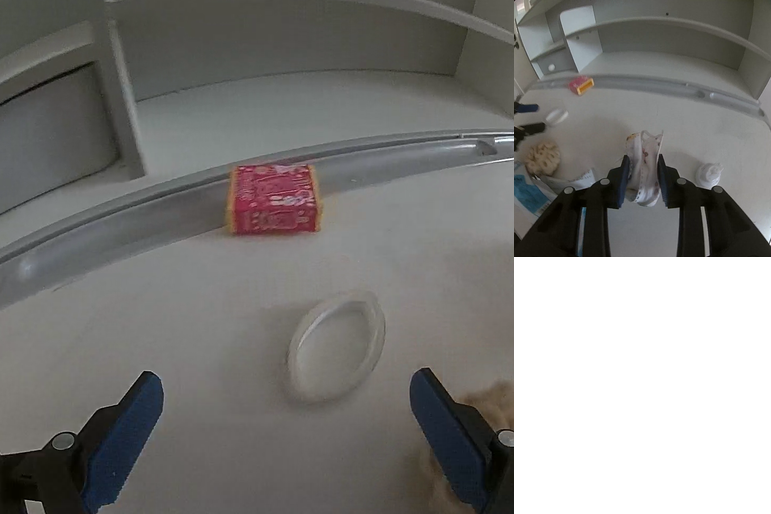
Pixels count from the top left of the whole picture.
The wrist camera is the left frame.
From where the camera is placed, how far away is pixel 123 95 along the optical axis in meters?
0.167

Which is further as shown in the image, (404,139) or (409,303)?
(404,139)

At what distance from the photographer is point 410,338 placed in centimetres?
14.2

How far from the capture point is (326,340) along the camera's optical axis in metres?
0.143

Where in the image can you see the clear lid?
(338, 346)

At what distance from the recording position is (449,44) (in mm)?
348

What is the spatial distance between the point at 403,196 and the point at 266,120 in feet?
0.429

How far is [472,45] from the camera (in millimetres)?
335

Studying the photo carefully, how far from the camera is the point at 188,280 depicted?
16.5 cm

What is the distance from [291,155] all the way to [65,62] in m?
0.166

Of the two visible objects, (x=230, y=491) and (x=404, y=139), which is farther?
(x=404, y=139)

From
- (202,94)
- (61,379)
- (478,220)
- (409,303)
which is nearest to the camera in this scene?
(61,379)

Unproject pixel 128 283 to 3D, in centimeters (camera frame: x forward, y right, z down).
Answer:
(16.4, -6.9, 1.3)

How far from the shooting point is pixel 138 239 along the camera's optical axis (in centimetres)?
18.3

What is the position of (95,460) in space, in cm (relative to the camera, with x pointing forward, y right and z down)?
(6.0, -4.0, 4.8)

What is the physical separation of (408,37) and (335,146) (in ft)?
0.897

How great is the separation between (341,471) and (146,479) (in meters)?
0.081

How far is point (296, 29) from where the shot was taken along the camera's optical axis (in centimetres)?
29.4
